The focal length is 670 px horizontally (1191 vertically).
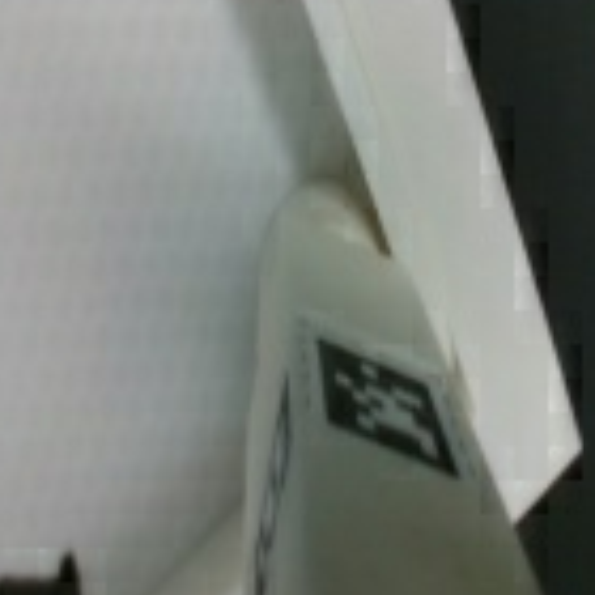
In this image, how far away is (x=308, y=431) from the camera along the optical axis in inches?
3.55

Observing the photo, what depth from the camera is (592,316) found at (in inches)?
7.38

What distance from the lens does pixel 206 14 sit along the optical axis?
6.56 inches

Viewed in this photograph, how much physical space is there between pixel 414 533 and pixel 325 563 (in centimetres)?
1.5

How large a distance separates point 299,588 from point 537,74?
130 mm

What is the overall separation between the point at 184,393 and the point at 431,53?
0.084 meters

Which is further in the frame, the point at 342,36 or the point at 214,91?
the point at 214,91

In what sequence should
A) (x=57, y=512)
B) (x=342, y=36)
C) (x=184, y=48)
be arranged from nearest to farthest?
(x=342, y=36) → (x=184, y=48) → (x=57, y=512)

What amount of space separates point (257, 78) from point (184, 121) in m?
0.019

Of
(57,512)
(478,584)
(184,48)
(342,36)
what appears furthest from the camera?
(57,512)

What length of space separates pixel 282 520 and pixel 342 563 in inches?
0.67

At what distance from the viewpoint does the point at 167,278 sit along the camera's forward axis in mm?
178

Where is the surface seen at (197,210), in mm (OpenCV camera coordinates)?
(-26, -13, 175)

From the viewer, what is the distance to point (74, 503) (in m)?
0.188

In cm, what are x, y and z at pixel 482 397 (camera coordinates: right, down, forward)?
(4.4, 1.3, 16.0)

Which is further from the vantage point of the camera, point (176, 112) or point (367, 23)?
point (176, 112)

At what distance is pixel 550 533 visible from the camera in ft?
0.652

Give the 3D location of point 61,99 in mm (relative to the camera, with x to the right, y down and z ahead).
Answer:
(-59, -28, 169)

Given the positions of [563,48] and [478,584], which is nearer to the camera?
[478,584]

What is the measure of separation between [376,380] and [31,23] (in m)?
0.107

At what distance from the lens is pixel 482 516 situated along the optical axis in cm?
9.0

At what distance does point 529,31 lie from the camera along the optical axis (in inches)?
6.83

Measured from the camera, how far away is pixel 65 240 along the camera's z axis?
0.575 feet
